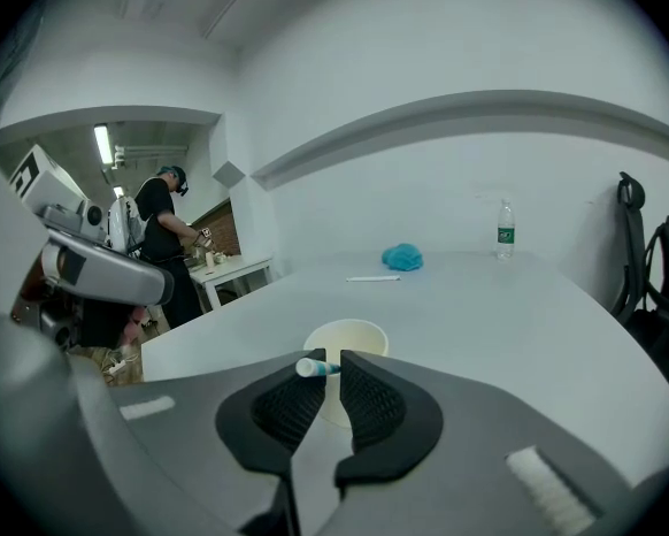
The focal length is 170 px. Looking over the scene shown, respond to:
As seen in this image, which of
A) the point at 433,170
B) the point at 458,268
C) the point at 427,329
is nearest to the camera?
the point at 427,329

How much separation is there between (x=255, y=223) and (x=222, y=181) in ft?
1.98

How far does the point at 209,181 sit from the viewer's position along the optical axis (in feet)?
6.32

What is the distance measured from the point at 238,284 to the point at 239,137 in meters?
1.50

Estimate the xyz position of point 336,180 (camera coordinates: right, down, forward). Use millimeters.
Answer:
(11, -575, 1066)

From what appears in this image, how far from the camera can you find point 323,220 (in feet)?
3.98

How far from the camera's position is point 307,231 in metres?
1.33

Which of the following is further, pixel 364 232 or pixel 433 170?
pixel 364 232

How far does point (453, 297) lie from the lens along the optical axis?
1.157 feet

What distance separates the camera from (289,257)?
5.051 ft

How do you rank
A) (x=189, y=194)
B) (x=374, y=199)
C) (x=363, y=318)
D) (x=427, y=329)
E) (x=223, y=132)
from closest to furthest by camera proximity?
1. (x=427, y=329)
2. (x=363, y=318)
3. (x=374, y=199)
4. (x=223, y=132)
5. (x=189, y=194)

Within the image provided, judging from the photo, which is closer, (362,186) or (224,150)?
(362,186)

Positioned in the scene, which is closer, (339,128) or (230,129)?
(339,128)

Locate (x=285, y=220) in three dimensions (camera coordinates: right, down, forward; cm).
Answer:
(-41.7, -40.8, 142.9)

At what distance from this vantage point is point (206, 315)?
0.44 metres

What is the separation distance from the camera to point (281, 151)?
1.07m

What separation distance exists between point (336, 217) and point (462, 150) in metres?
0.83

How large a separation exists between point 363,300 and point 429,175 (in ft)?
2.55

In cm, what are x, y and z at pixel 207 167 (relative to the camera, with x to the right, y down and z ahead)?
(-175.1, -139.0, 188.8)

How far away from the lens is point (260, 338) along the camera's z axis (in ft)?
1.06

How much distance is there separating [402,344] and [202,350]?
0.39 meters

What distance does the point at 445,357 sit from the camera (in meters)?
0.21

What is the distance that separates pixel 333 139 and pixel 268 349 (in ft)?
3.79
